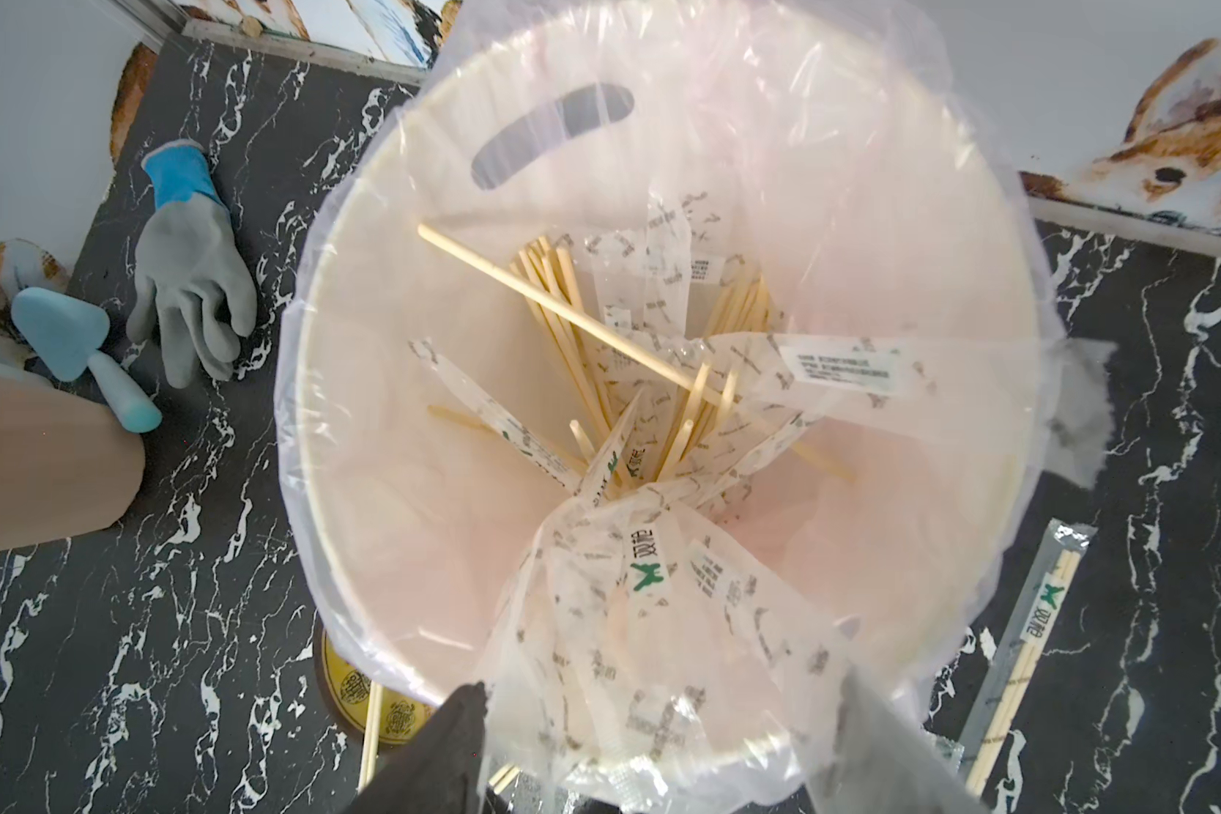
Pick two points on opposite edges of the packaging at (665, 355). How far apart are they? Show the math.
Physical size ~ 19.6 cm
Opposite edges: (361, 165), (995, 563)
Apparent size = sqrt((995 - 361)**2 + (563 - 165)**2) = 749 px
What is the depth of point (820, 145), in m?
0.15
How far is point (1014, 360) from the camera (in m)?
0.12
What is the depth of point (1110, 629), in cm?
31.4
